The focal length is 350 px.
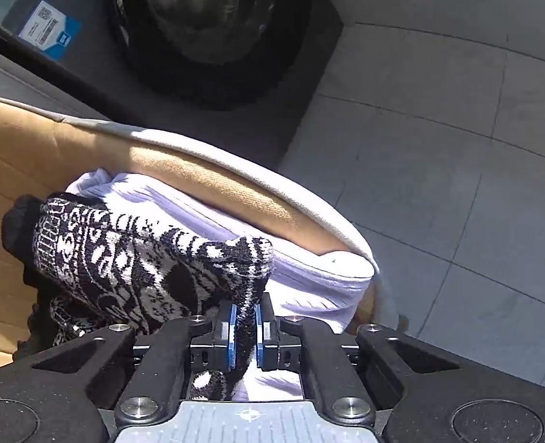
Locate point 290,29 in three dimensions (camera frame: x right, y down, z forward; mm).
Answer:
(49, -443, 748)

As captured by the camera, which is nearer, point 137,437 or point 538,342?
point 137,437

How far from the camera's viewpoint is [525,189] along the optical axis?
0.606 meters

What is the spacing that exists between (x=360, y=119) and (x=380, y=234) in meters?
0.294

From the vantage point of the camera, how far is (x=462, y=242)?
2.138 feet

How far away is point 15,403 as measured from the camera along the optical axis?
46 millimetres

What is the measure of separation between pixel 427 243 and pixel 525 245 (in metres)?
0.218

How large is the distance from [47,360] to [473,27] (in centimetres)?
101.3

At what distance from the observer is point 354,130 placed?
0.846 metres

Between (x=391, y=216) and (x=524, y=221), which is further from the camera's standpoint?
(x=391, y=216)

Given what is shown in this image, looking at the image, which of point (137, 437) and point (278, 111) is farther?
point (278, 111)

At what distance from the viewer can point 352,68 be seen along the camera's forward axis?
0.884 metres

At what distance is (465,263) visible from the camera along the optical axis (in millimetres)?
639

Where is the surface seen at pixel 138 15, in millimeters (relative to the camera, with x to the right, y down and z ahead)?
(-221, -346, 501)

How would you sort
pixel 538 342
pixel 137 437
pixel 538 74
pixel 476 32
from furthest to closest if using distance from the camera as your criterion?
pixel 476 32 > pixel 538 74 > pixel 538 342 > pixel 137 437

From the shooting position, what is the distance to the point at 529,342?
1.747 feet

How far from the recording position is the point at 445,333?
2.029 ft

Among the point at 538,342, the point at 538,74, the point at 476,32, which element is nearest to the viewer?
the point at 538,342

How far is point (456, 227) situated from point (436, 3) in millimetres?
560

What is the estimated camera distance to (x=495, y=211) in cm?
62.9

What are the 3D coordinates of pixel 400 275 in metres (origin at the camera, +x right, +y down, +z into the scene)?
(0.268, 0.113, 0.713)

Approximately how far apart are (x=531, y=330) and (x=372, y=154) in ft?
1.740

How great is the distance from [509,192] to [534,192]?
0.061 metres
